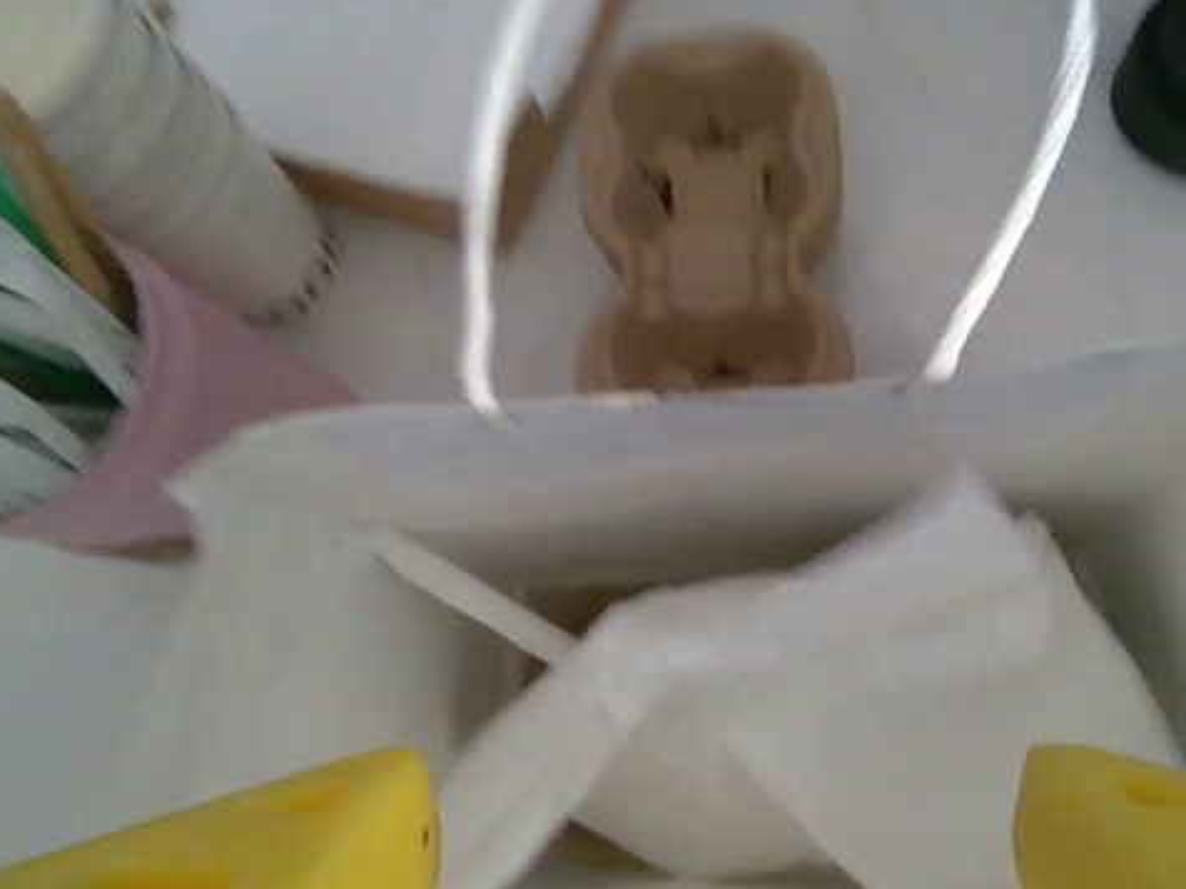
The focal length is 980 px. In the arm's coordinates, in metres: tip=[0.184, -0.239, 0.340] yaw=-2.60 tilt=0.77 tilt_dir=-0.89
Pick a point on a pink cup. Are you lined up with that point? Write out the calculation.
Pink cup: pixel (213, 377)
Spot straight below the gripper: (830, 757)
Offset right in the image ≈ -0.207 m
Offset up in the image ≈ 0.130 m
Image right, in the arm's axes = (cos(yaw), sin(yaw)) = (cos(-2.60), sin(-2.60)) = (-0.857, -0.516)
Image up, in the arm's axes = (-sin(yaw), cos(yaw)) = (0.516, -0.857)
Move = offset right · image right + offset up · image up = -0.207 · (-0.857, -0.516) + 0.130 · (0.516, -0.857) = (0.244, -0.005) m
Goal = tip + move = (0.184, -0.239) + (0.244, -0.005) = (0.428, -0.244) m
Distance to move = √(0.244² + (-0.005)²) = 0.244 m
Lined up (within 0.02 m)? 0.244 ≥ 0.02, so no
